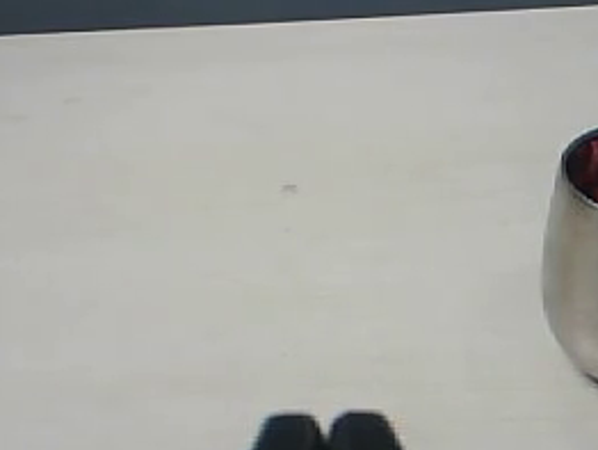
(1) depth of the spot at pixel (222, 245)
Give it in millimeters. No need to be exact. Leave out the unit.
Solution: 513
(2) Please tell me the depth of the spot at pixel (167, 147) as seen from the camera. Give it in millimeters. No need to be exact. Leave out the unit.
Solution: 597
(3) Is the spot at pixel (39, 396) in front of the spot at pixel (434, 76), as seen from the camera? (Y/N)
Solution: Y
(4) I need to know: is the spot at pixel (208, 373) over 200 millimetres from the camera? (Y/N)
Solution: Y
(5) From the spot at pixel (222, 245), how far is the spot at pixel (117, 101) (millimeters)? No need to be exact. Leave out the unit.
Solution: 173
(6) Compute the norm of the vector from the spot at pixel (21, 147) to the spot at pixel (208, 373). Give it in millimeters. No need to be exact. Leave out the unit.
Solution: 227
